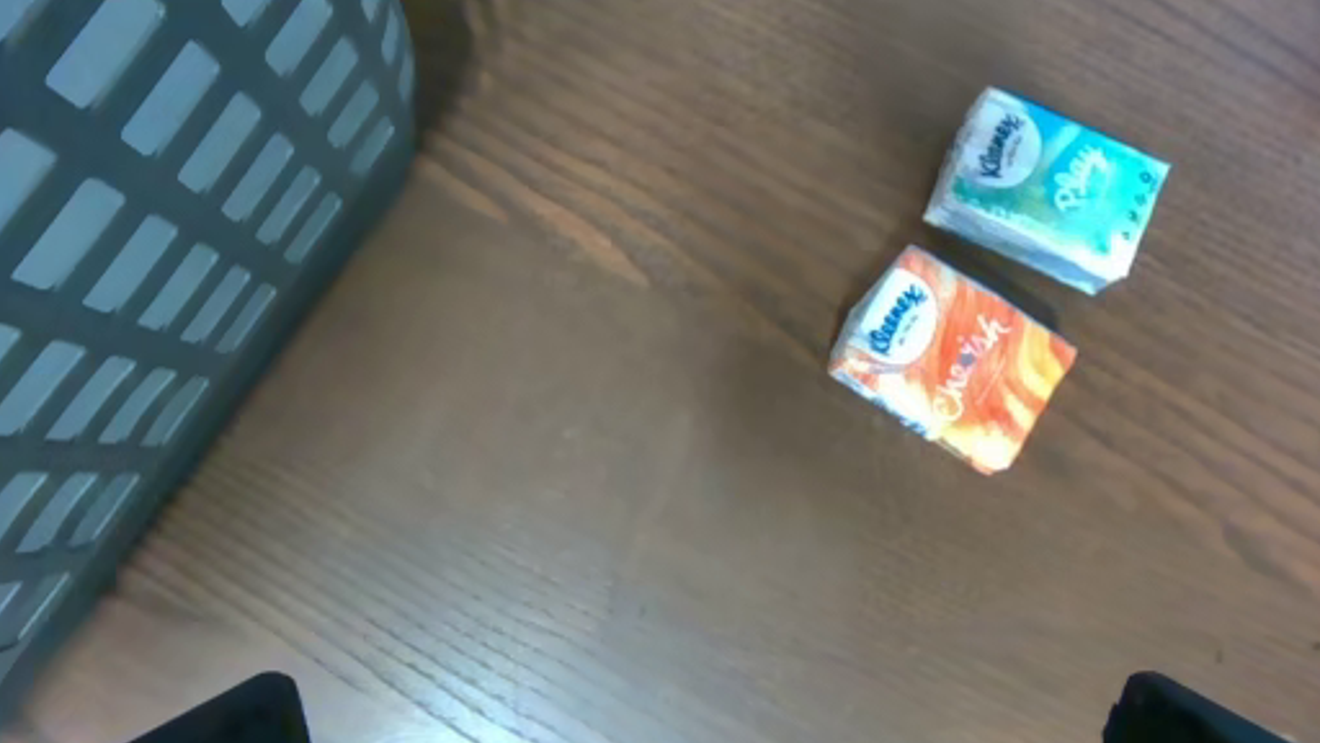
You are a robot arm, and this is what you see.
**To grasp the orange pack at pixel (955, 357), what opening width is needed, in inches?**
3.0in

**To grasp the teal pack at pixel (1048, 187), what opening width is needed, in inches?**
2.1in

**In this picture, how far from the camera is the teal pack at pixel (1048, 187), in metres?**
0.306m

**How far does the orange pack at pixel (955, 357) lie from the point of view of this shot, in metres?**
0.299m

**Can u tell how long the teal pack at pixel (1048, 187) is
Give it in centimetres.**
7.7cm

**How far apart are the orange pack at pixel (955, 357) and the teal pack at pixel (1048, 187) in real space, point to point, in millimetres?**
73mm

